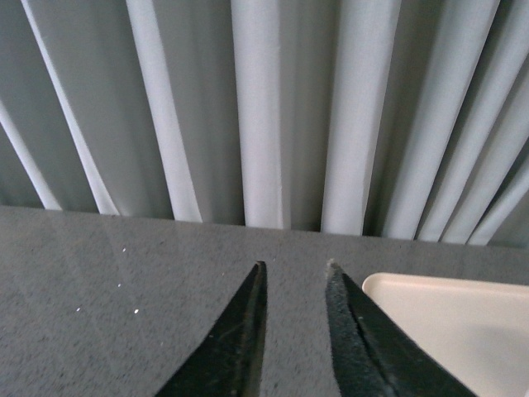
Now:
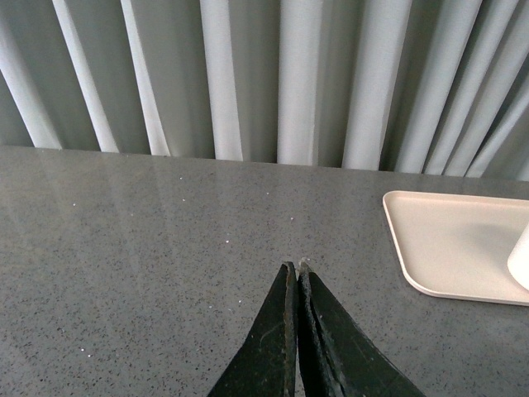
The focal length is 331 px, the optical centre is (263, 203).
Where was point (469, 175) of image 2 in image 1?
[472, 243]
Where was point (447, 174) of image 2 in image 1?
[445, 240]
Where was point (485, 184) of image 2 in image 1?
[492, 257]
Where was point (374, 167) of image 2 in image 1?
[358, 231]
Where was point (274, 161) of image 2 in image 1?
[241, 224]
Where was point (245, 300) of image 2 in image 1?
out of view
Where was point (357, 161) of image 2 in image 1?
[337, 225]
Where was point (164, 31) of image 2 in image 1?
[95, 79]
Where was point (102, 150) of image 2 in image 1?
[46, 208]
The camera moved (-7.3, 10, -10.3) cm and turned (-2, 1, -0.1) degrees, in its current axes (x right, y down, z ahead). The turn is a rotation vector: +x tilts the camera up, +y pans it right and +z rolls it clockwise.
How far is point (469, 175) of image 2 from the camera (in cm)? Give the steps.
Match in image 1: (472, 243)
Lens distortion: small
Corrected for the turn = (472, 243) rotated by (2, -1, 0.1) degrees = (463, 231)
Disparity in y = 231 − 175 = 56 px
Pixels from centre = 231 − 203 = 28 px
Depth = (focal length × move down − pixels from centre × move ahead) ÷ disparity = (331 × 10 − 28 × (-10.3)) ÷ 56 = (3310 − (-288.4)) ÷ 56 = 3598.4 ÷ 56 = 64.3 cm
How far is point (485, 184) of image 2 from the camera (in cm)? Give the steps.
Match in image 1: (492, 257)
Lens distortion: small
Corrected for the turn = (492, 257) rotated by (2, -1, 0.1) degrees = (482, 245)
Disparity in y = 245 − 184 = 61 px
Pixels from centre = 245 − 203 = 42 px
Depth = (focal length × move down − pixels from centre × move ahead) ÷ disparity = (331 × 10 − 42 × (-10.3)) ÷ 61 = (3310 − (-432.6)) ÷ 61 = 3742.6 ÷ 61 = 61.4 cm
